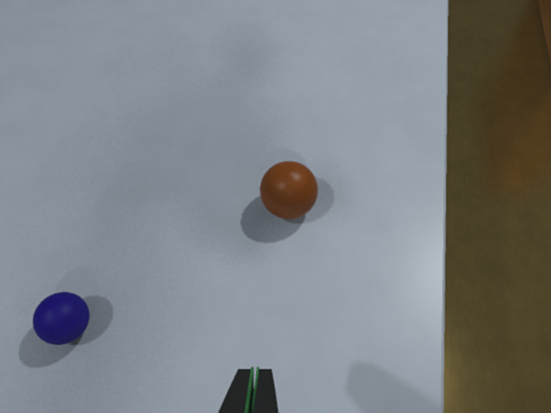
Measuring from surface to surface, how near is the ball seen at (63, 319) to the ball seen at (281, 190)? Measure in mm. 126 millimeters
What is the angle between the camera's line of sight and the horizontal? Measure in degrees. 57°
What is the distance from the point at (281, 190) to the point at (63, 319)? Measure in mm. 147 millimeters
